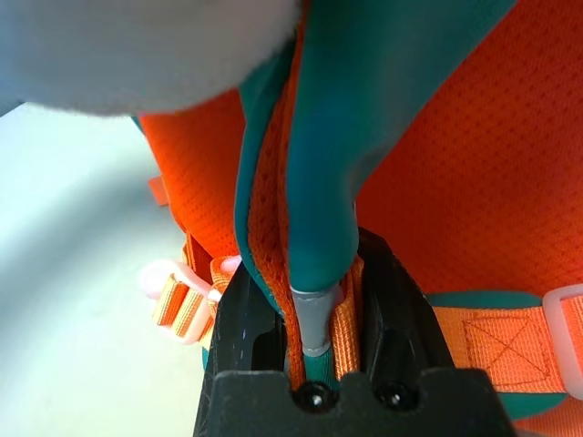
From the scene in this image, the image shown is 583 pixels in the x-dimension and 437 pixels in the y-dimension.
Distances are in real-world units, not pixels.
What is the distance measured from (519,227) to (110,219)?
31.9 centimetres

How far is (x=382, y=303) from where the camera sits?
80 mm

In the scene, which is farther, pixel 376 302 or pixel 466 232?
pixel 466 232

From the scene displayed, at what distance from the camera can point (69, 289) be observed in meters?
0.278

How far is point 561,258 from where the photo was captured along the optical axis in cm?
11.9

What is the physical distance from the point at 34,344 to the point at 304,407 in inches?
10.41

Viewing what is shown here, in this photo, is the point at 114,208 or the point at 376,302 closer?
the point at 376,302

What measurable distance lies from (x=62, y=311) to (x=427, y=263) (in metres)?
0.260

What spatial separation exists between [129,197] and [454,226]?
309mm

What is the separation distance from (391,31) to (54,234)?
1.205 ft

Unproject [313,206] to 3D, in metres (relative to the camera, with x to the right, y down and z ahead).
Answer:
(0.005, -0.002, 0.068)

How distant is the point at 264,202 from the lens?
6.8 cm

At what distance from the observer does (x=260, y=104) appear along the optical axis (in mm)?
62

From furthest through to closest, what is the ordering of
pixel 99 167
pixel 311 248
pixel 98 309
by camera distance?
pixel 99 167
pixel 98 309
pixel 311 248

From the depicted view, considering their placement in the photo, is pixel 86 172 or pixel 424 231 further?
pixel 86 172

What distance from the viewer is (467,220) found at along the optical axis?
118mm

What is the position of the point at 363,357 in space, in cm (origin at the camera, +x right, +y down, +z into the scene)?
(1.8, 3.2, 8.2)

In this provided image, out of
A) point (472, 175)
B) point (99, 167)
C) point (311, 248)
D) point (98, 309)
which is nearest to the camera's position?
point (311, 248)

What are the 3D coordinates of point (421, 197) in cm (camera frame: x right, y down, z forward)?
(4.4, -0.7, 11.7)

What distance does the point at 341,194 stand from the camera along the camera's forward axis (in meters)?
0.070

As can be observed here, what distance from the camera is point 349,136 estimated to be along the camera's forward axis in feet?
0.209

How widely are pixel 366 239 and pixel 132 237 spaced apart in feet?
0.831

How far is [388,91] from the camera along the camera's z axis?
64 millimetres
